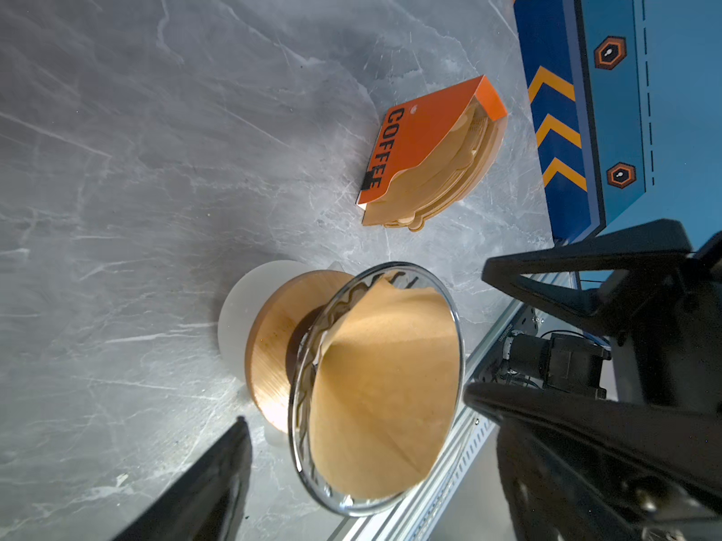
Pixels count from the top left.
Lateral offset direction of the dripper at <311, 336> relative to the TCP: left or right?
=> left
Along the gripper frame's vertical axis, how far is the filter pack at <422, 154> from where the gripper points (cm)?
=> up by 4.9
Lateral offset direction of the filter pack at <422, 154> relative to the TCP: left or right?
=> right
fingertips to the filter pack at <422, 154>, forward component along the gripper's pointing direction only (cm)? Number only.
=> 22.1
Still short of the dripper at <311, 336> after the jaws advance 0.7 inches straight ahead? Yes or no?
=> yes
